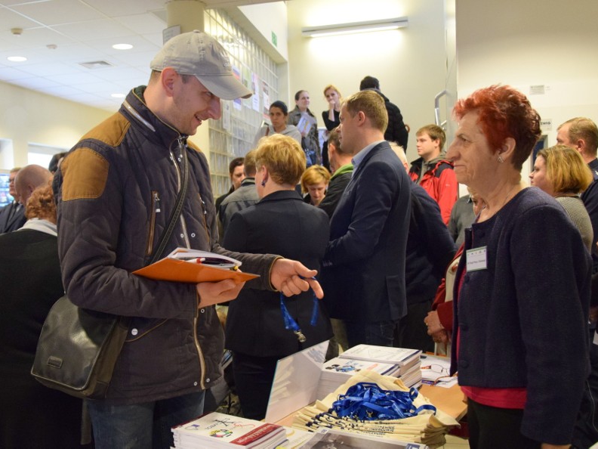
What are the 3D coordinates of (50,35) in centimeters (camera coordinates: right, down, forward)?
(-306, -234, 681)

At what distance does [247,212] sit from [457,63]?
12.7 feet

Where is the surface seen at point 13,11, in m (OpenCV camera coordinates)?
(-3.07, -2.28, 5.92)

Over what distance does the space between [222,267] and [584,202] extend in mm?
3057

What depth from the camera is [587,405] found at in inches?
68.0

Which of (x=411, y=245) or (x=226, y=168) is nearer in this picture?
(x=411, y=245)

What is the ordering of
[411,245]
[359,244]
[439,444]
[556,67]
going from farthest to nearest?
[556,67] → [411,245] → [359,244] → [439,444]

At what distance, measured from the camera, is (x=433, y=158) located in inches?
205

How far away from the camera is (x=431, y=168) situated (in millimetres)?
5052

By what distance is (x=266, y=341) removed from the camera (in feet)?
7.81

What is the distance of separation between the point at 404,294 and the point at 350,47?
7.32 metres

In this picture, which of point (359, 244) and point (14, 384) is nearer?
point (14, 384)

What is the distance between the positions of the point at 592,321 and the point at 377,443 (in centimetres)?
145

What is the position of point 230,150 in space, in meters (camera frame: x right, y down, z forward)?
(-0.82, -0.89, 6.64)

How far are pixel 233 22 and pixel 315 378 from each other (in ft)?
19.4

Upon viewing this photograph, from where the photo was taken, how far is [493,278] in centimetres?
145

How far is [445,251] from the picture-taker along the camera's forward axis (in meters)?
3.13

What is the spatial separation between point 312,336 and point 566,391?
51.1 inches

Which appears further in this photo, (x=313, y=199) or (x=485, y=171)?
(x=313, y=199)

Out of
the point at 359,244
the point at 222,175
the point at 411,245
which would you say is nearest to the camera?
the point at 359,244

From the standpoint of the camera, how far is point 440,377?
2.28 meters

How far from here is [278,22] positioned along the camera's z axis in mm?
8772

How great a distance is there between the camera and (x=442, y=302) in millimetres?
2426
